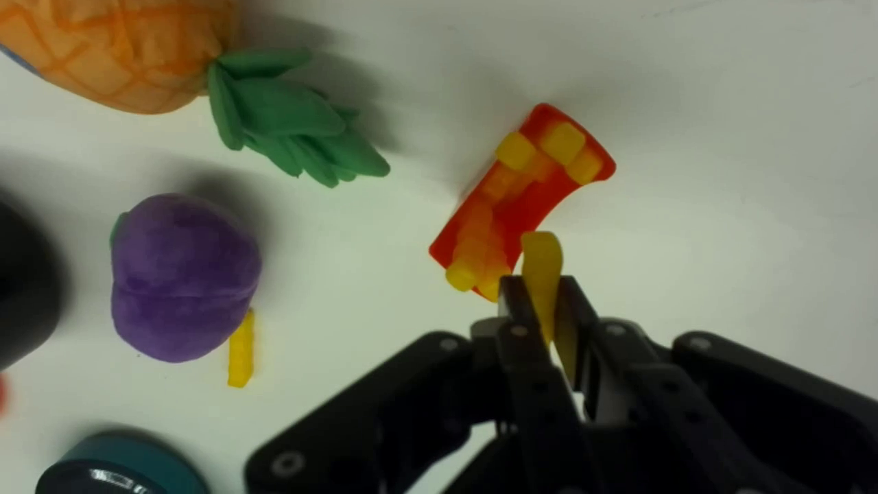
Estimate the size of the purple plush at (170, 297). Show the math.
Physical size ≈ 7.8 cm
Opposite edges: (149, 356), (205, 203)
Size in pixels = √((205 - 149)² + (356 - 203)²) = 163 px
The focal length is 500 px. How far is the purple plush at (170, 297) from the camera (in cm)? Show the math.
Distance = focal length · physical size / size in pixels = 500 · 7.8 / 163 = 23.9 cm
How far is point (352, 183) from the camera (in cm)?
25.7
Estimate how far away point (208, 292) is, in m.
0.234
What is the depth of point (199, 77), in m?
0.200
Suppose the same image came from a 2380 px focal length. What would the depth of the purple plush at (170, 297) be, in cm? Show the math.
Distance = focal length · physical size / size in pixels = 2380 · 7.8 / 163 = 113.9 cm
